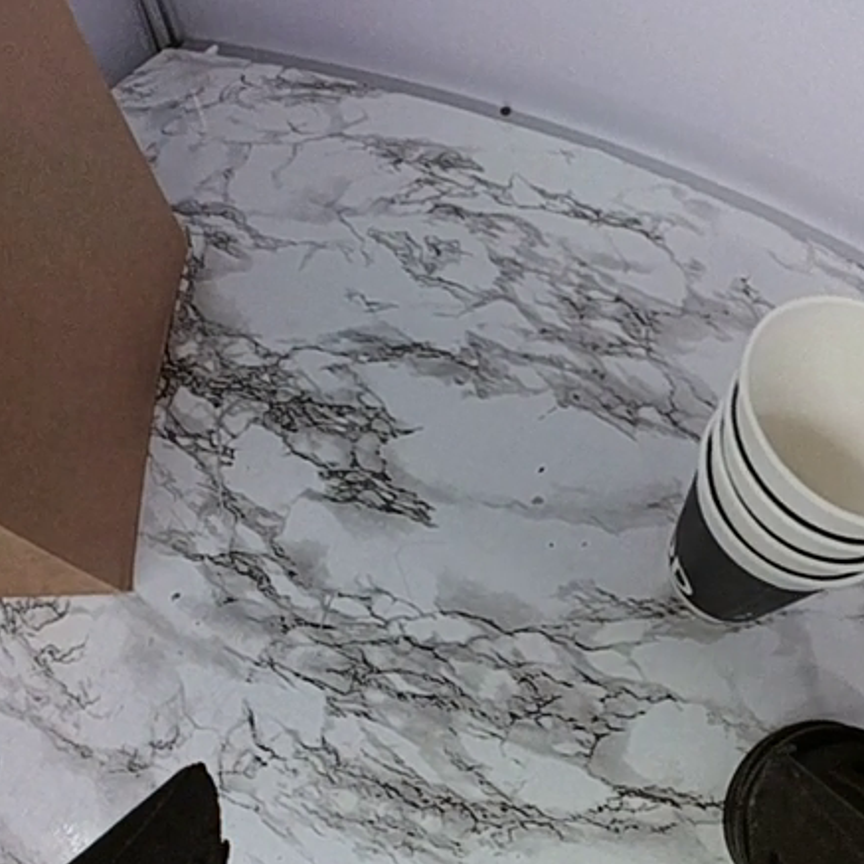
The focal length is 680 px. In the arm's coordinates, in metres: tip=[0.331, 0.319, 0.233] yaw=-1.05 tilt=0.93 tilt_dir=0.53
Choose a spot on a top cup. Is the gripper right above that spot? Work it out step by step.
Top cup: at (855, 416)
Going straight down, the gripper lands at: (494, 798)
Error right in the picture ≈ 0.138 m
Error up in the picture ≈ 0.122 m
Picture right, in the arm's axes = (cos(yaw), sin(yaw)) = (cos(-1.05), sin(-1.05)) = (0.498, -0.867)
Picture up, in the arm's axes = (-sin(yaw), cos(yaw)) = (0.867, 0.498)
Move = error right × picture right + error up × picture up = 0.138 × (0.498, -0.867) + 0.122 × (0.867, 0.498) = (0.174, -0.059) m
New position = tip + move = (0.331, 0.319) + (0.174, -0.059) = (0.505, 0.260) m
Length of the move = √(0.174² + (-0.059)²) = 0.184 m
Lined up (within 0.02 m)? 0.184 ≥ 0.02, so no
